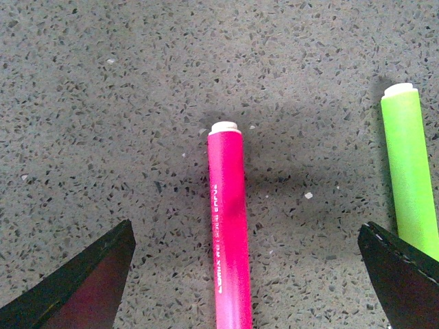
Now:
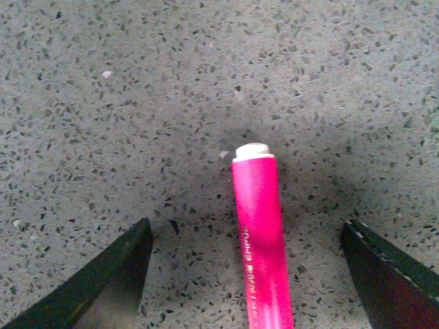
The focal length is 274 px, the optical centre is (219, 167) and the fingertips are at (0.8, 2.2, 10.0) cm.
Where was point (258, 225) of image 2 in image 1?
[225, 186]
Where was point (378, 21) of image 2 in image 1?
[328, 38]
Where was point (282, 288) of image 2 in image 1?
[242, 240]
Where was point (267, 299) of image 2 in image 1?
[229, 249]
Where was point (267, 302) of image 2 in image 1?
[229, 251]
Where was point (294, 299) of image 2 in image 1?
[252, 250]
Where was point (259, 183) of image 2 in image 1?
[227, 151]
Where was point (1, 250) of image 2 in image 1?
[9, 199]
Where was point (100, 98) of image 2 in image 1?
[104, 80]
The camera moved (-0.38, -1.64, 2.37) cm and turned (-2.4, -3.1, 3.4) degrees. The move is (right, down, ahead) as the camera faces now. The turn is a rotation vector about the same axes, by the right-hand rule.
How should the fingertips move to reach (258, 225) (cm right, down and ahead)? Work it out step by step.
Same point in image 1: (225, 186)
Lens distortion: small
Without the rotation = (225, 186) rotated by (2.4, 3.1, -3.4) degrees = (241, 174)
Shift in y = 174 − 225 = -51 px
Pixels from centre = 174 − 167 = 7 px
Depth = (focal length × move down − pixels from centre × move ahead) ÷ shift = (274 × (-1.64) − 7 × 2.37) ÷ (-51) = (-449.36 − 16.59) ÷ (-51) = -465.95 ÷ (-51) = 9.1 cm
Right of the camera = (x − centre x) × depth ÷ focal length = (258 − 219) × 9.1 ÷ 274 = 1.3 cm
Down from the camera = (y − centre y) × depth ÷ focal length = (225 − 167) × 9.1 ÷ 274 = 1.9 cm
Offset = (right, down, depth) − fingertips = (1.3, 1.9, 9.1) − (0.8, 2.2, 10.0) = (0.5, -0.3, -0.9) cm
Would closing now pinch that exact spot? yes
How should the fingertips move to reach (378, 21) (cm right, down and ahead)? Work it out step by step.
Same point in image 1: (328, 38)
Lens distortion: small
Without the rotation = (328, 38) rotated by (2.4, 3.1, -3.4) degrees = (340, 13)
Shift in x = 340 − 378 = -38 px
Pixels from centre = 340 − 219 = 121 px
Depth = (focal length × move right − pixels from centre × move ahead) ÷ shift = (274 × (-0.38) − 121 × 2.37) ÷ (-38) = (-104.12 − 286.77) ÷ (-38) = -390.89 ÷ (-38) = 10.3 cm
Right of the camera = (x − centre x) × depth ÷ focal length = (378 − 219) × 10.3 ÷ 274 = 6.0 cm
Down from the camera = (y − centre y) × depth ÷ focal length = (21 − 167) × 10.3 ÷ 274 = -5.5 cm
Offset = (right, down, depth) − fingertips = (6.0, -5.5, 10.3) − (0.8, 2.2, 10.0) = (5.2, -7.7, 0.3) cm
Would closing now pinch that exact spot? no
